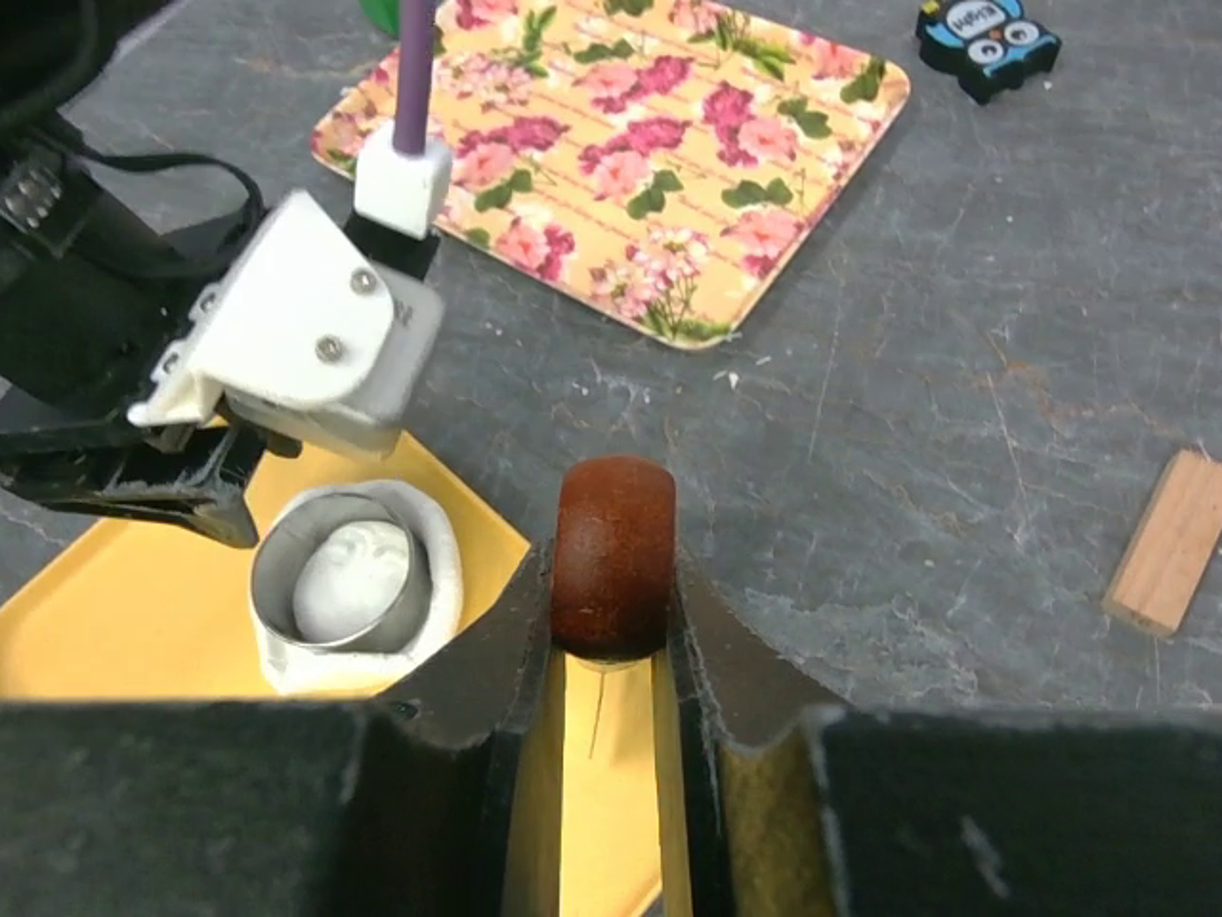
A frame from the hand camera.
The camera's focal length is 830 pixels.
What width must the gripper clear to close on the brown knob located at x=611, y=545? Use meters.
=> 0.017 m
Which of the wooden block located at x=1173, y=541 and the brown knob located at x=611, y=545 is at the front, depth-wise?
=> the brown knob
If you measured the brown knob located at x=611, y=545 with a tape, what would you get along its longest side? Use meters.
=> 0.027 m
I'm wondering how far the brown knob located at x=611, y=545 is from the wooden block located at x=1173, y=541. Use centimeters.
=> 30.5 cm
